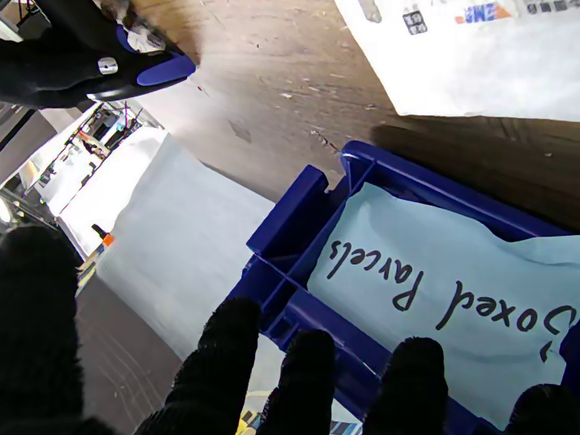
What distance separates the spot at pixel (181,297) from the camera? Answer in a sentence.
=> I'd say 79.5cm.
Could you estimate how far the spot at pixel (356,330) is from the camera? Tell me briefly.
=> Roughly 23.4cm from the viewpoint.
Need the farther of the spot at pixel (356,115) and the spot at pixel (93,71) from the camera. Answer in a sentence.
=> My answer is the spot at pixel (93,71).
